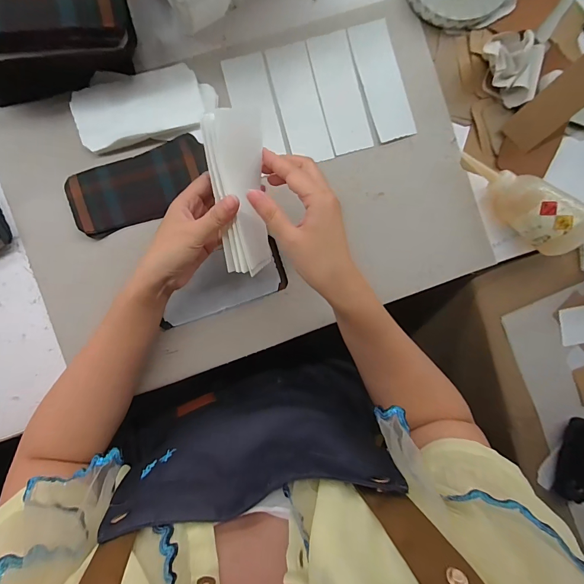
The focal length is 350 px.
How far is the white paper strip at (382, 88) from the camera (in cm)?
43.9
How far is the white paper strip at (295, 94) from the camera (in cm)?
43.7
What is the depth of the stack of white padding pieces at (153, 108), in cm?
41.1
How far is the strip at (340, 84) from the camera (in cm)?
43.9
